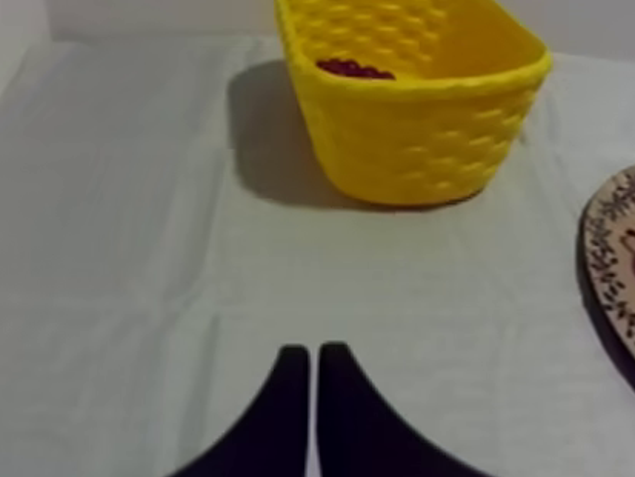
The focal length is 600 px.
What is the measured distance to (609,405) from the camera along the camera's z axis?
314mm

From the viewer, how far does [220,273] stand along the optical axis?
1.270 feet

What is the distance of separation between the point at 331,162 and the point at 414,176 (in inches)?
2.35

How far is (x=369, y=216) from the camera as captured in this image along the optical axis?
0.434 meters

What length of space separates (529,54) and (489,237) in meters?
0.144

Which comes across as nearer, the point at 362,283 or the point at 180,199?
the point at 362,283

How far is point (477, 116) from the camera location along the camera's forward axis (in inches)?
14.86

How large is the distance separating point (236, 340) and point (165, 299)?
0.190 ft

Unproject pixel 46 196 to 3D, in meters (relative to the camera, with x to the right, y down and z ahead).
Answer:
(-0.217, -0.035, 0.444)

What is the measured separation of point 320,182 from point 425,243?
0.324 ft

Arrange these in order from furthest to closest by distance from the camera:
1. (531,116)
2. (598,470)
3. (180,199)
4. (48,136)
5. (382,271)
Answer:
1. (531,116)
2. (48,136)
3. (180,199)
4. (382,271)
5. (598,470)

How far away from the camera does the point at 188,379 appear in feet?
1.068

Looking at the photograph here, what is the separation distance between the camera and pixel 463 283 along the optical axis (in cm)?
38.7

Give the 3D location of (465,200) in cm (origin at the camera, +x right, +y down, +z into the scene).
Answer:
(11.4, -2.9, 45.0)

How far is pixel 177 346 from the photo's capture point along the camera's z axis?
0.342 metres

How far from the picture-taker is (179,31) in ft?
2.171

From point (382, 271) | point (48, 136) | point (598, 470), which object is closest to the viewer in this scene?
point (598, 470)

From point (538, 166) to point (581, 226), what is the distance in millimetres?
78

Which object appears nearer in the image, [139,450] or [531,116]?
[139,450]

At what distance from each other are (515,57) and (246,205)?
0.241m

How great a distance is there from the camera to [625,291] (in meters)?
0.369

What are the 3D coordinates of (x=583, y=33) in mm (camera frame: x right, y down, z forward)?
(327, -251, 647)

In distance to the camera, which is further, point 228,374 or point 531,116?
point 531,116
